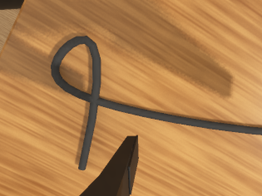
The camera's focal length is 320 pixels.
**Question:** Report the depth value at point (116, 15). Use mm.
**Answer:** It's 197 mm away.

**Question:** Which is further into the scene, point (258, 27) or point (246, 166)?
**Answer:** It's point (246, 166).

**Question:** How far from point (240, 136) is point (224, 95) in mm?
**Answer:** Around 32 mm.

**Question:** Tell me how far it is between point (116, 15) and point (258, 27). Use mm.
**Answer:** The distance is about 88 mm.

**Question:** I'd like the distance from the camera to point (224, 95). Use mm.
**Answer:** Close to 204 mm.

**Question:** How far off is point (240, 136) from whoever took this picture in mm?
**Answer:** That's 211 mm.

